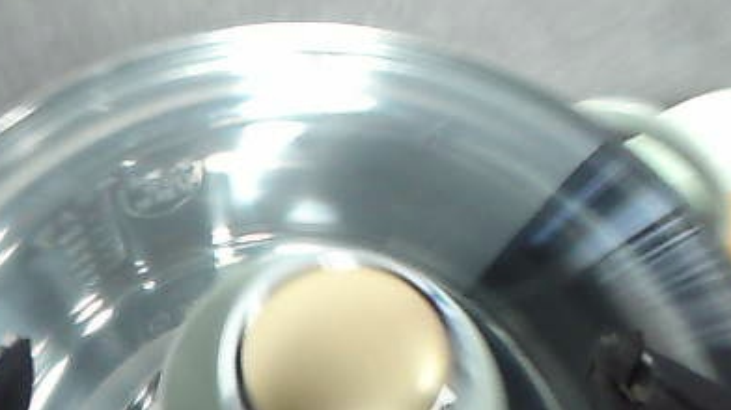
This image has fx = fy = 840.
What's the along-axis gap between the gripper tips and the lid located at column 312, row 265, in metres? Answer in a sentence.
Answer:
Along the gripper's pointing direction, the lid located at column 312, row 265 lies ahead of the fingertips by 0.031 m.
